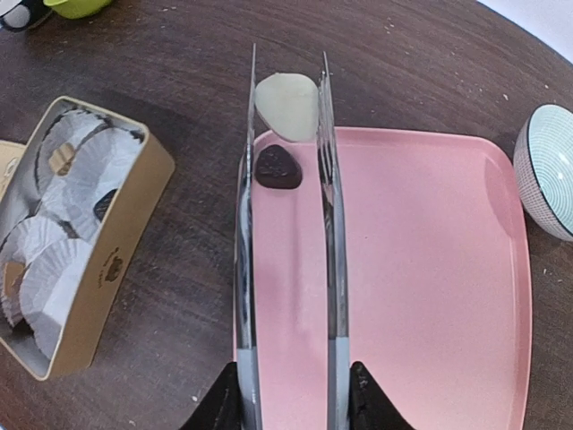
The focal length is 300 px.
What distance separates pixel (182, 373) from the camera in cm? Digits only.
18.3
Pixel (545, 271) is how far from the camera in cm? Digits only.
19.6
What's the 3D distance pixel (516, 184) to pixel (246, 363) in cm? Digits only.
23.8
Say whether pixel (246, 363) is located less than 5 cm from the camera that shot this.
No.
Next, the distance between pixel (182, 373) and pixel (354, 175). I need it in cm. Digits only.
18.7
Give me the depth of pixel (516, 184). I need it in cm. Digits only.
19.8
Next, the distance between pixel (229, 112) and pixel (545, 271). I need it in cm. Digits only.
30.3
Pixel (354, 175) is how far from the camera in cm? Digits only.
21.4
